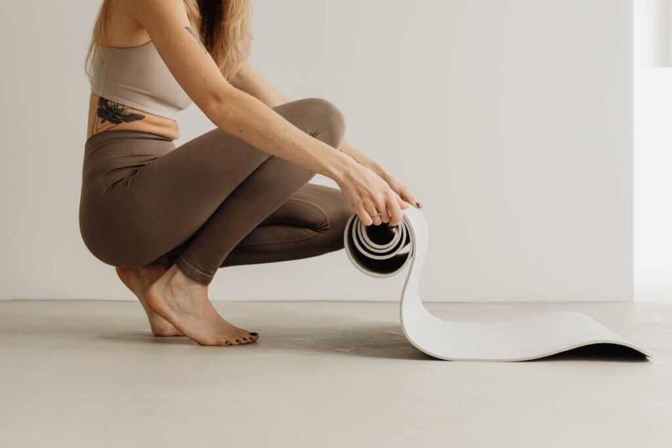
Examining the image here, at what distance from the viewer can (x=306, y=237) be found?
1881mm

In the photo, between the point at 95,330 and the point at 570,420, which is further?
the point at 95,330

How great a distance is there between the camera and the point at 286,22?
2900mm

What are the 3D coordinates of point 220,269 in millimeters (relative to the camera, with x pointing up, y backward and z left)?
(-188, -2916, 477)

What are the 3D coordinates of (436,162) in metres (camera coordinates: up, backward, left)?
(0.25, -2.90, -0.42)

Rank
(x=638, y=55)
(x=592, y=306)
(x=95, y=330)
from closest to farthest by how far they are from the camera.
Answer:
1. (x=95, y=330)
2. (x=592, y=306)
3. (x=638, y=55)

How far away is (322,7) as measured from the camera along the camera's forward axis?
289cm

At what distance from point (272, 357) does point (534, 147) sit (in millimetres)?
1730

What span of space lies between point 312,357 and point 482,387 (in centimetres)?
44

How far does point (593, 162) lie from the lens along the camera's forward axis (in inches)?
113

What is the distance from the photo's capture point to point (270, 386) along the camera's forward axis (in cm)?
130

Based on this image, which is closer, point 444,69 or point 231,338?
point 231,338

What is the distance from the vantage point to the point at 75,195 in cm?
293

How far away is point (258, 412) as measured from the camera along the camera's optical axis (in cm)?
113

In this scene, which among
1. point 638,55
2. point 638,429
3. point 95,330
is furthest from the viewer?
point 638,55

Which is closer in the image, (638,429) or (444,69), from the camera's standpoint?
(638,429)

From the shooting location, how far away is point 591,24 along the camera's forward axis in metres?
2.85

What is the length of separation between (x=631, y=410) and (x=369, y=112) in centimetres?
196

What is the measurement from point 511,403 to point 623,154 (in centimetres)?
199

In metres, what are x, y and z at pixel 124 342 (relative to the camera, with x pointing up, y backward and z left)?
(-0.30, -1.80, 0.54)

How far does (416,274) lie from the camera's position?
163 cm

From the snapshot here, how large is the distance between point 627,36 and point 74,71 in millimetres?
2263

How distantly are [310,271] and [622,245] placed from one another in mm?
1284
